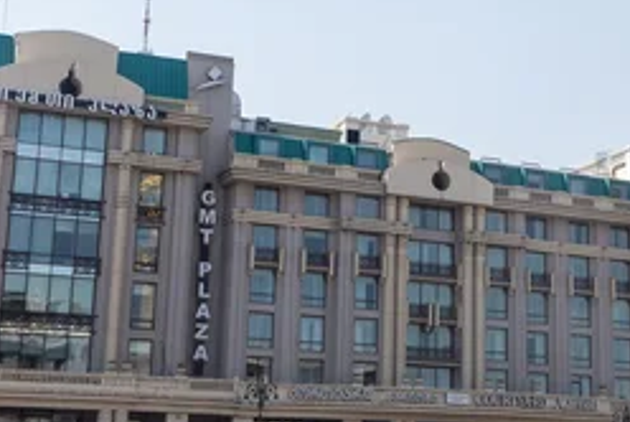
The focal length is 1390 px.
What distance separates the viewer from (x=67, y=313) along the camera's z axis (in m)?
83.0

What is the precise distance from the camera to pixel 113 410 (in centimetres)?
7914

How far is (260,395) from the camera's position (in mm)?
77168

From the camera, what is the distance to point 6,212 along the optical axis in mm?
82652

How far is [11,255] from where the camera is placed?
82.5m

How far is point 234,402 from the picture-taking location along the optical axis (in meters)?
81.6

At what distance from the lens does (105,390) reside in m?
78.6

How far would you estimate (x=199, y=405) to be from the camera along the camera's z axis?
266 feet

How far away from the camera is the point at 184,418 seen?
80759 millimetres
